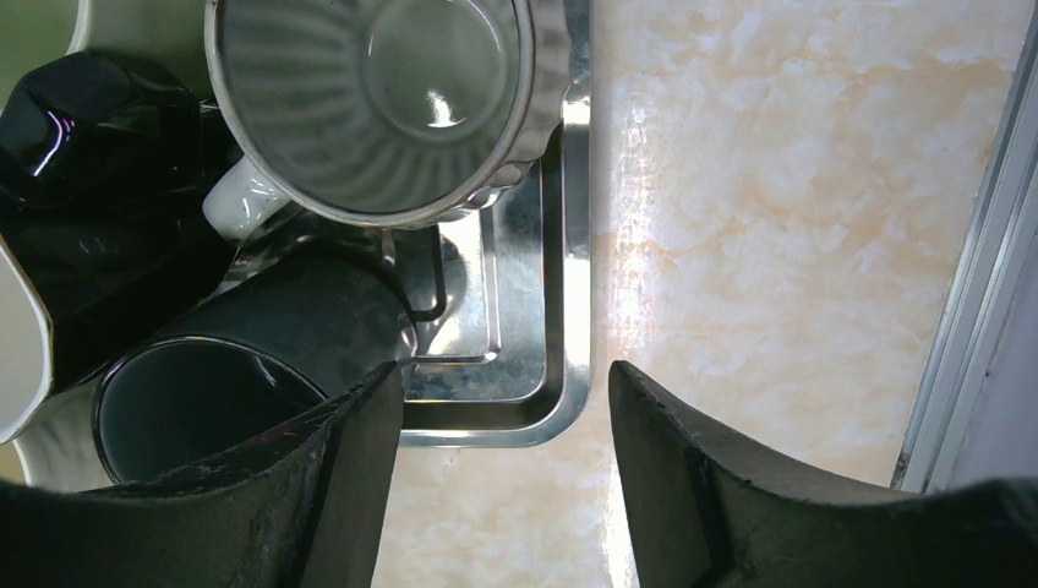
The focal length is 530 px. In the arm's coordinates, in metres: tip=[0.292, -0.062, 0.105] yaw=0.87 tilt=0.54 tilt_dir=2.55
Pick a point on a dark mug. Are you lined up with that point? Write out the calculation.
Dark mug: pixel (283, 342)
Going straight down, the gripper lands at: (521, 275)
Gap right in the image: about -0.070 m
Gap up in the image: about 0.001 m
Image right, in the arm's axes = (cos(yaw), sin(yaw)) = (cos(0.87), sin(0.87)) = (0.645, 0.764)
Image up, in the arm's axes = (-sin(yaw), cos(yaw)) = (-0.764, 0.645)
Move = gap right * image right + gap up * image up = -0.070 * (0.645, 0.764) + 0.001 * (-0.764, 0.645) = (-0.046, -0.053) m
Goal = tip + move = (0.292, -0.062) + (-0.046, -0.053) = (0.246, -0.115) m
Distance to move = sqrt((-0.046)^2 + (-0.053)^2) = 0.070 m
Lined up (within 0.02 m)? 0.070 >= 0.02, so no
